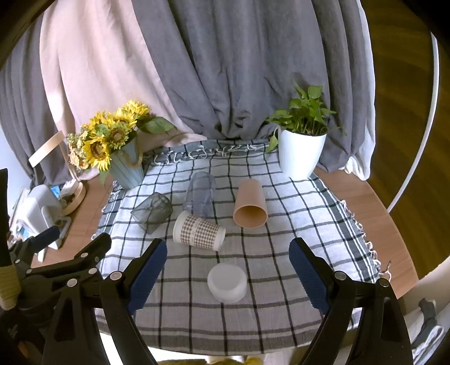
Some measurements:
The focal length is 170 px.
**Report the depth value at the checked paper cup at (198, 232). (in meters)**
0.327 meters

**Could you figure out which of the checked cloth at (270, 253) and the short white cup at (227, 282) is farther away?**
the checked cloth

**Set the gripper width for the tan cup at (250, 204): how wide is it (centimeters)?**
6.6 centimeters

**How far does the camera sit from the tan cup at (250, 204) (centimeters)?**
34.5 centimeters

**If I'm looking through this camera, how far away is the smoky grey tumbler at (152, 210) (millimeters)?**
398 millimeters

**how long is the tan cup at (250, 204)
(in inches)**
4.8 inches

